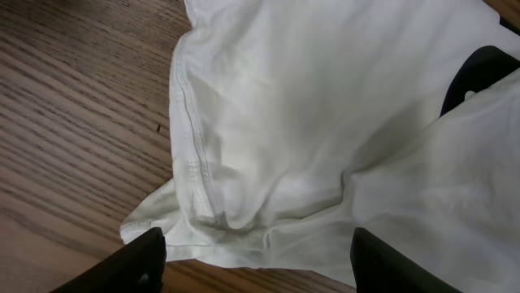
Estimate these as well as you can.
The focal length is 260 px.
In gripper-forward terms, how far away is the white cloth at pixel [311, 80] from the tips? 7.4 cm forward.
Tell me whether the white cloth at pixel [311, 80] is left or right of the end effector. right
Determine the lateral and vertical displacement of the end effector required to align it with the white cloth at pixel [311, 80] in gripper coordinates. 2.8 cm right, 4.2 cm up.
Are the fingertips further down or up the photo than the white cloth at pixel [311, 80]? Down.
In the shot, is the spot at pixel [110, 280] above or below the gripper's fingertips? Below.
